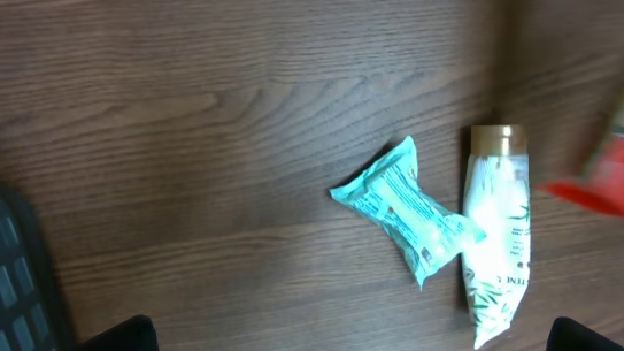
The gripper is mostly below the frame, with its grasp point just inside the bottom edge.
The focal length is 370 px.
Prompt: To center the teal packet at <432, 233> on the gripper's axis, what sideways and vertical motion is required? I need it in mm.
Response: Right by 76 millimeters / down by 95 millimeters

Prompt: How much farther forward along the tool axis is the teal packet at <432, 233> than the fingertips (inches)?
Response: 8.4 inches

